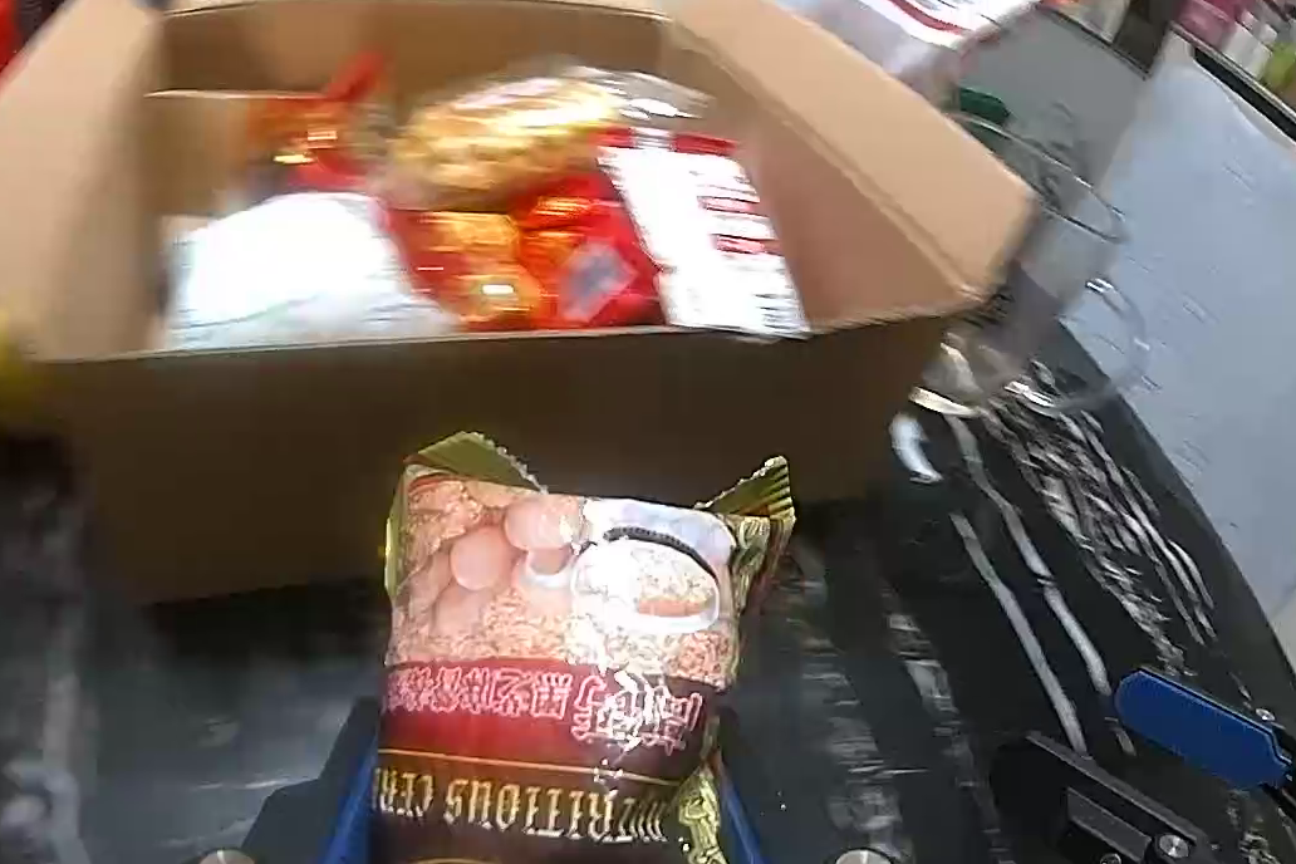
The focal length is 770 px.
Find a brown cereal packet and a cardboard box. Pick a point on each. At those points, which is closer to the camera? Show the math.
Brown cereal packet: at (563, 654), depth ~ 9.4 cm
Cardboard box: at (227, 467), depth ~ 15.3 cm
Compare the depths: 9.4 < 15.3
Closer to the camera: brown cereal packet
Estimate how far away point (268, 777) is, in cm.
16.9
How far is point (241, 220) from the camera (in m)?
0.23
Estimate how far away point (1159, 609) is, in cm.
25.1
